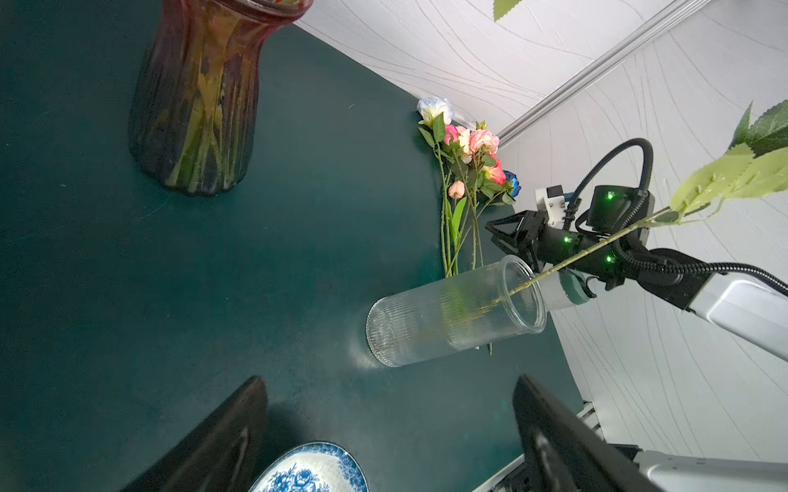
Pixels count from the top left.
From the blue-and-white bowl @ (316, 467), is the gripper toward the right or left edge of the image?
right
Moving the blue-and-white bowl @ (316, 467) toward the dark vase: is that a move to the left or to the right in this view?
left
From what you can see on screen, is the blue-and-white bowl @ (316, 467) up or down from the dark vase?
down
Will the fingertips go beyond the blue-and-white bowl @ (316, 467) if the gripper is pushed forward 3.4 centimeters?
no
